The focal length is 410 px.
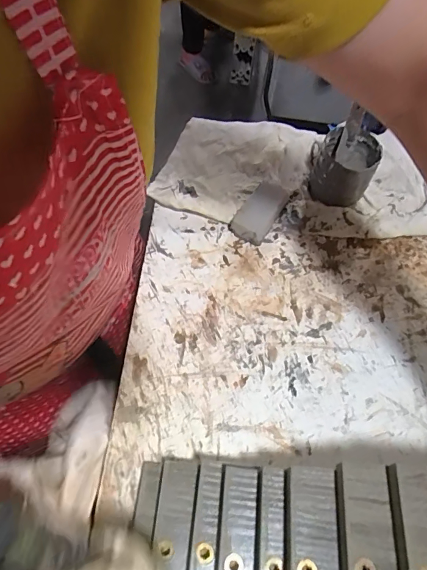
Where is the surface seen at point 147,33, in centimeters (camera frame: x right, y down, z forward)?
(-2.9, -11.1, 18.1)

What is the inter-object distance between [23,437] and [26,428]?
0.016 metres

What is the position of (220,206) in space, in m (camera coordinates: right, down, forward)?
(0.008, -0.087, 0.457)

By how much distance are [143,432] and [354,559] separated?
0.173 metres

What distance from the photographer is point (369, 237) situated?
457 millimetres

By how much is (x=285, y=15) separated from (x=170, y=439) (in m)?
0.291

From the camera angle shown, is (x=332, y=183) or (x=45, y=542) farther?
(x=332, y=183)

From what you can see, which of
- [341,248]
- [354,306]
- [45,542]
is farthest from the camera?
[341,248]

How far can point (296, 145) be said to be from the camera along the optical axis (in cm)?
50.8

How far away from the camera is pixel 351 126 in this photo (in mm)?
464

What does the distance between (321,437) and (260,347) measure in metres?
0.091

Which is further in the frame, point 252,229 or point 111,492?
point 252,229

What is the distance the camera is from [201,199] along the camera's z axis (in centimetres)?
46.0

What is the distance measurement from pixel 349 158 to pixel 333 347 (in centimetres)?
23.2

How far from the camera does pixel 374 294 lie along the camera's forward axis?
1.372 feet

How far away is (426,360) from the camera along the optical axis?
381 millimetres

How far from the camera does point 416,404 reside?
1.178ft

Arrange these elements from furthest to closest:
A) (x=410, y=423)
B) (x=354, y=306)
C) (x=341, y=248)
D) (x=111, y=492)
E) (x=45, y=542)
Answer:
(x=341, y=248)
(x=354, y=306)
(x=410, y=423)
(x=111, y=492)
(x=45, y=542)

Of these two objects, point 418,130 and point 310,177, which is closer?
point 418,130

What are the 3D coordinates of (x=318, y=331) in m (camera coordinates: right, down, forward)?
(0.099, 0.044, 0.389)

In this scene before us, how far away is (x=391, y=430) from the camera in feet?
1.128

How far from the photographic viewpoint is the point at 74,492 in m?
0.275

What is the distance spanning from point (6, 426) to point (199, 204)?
293mm
